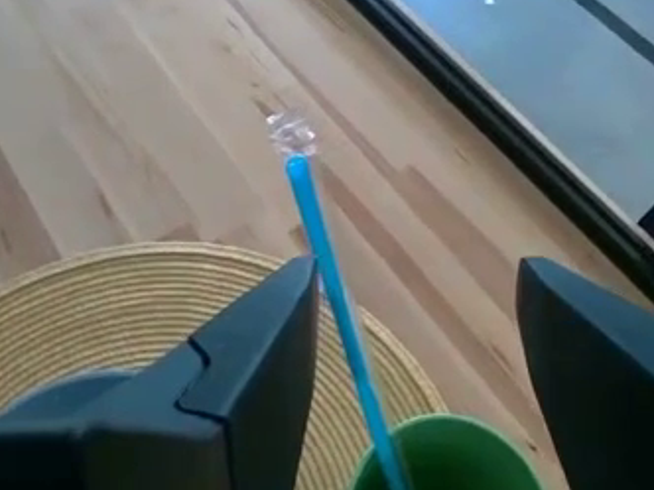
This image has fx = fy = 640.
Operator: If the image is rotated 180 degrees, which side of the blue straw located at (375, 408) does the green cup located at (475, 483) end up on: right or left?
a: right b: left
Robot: b: left
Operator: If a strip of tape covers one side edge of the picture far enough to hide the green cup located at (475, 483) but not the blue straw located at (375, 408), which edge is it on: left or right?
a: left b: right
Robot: b: right
